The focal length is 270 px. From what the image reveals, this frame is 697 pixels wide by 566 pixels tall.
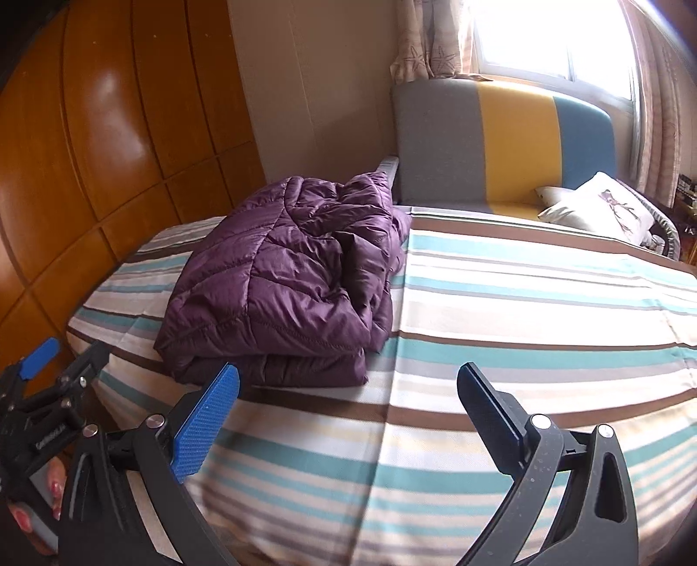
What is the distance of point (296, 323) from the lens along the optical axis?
0.190 metres

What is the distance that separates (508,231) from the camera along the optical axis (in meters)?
0.379

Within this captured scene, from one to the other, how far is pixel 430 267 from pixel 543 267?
17.2 cm

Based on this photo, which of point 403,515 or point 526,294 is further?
point 526,294

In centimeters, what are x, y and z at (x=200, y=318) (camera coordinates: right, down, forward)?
(-12.5, 2.4, 20.3)

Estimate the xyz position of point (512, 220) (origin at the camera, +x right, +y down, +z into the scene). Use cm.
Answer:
(30.2, -12.6, 41.1)

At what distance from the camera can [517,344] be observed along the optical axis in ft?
0.713

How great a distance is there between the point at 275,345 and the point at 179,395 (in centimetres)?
15.3

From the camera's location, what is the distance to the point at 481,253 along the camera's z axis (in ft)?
1.113

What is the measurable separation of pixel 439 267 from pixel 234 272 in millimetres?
238

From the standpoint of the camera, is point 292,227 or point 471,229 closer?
point 292,227

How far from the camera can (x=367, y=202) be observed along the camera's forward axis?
0.280 meters

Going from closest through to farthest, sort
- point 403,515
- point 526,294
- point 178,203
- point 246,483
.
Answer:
point 403,515, point 246,483, point 526,294, point 178,203

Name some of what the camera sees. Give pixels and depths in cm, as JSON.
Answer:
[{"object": "striped bed", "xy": [522, 330], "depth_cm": 22.8}, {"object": "headboard", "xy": [500, 144], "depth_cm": 80.8}, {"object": "purple jacket", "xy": [287, 278], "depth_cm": 21.4}]

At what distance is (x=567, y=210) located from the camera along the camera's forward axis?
54.0cm

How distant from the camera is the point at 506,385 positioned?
7.40 inches

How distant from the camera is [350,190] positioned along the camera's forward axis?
0.309 meters

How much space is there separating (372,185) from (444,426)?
26.2cm
